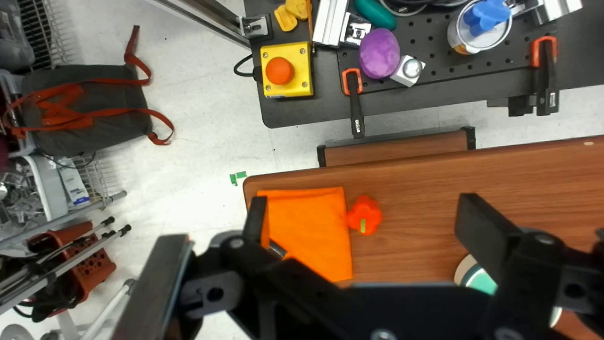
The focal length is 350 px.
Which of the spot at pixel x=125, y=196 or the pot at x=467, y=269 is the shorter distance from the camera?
Looks like the pot at x=467, y=269.
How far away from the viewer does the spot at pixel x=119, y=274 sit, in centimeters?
About 169.0 centimeters from the camera.
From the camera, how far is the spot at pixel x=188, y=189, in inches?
Depth: 59.9 inches.
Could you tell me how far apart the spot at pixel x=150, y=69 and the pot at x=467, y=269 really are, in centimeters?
They're about 137.5 centimeters apart.
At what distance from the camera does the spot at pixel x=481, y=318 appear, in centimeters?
8.4 centimeters.
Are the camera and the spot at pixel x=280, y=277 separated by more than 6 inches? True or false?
False
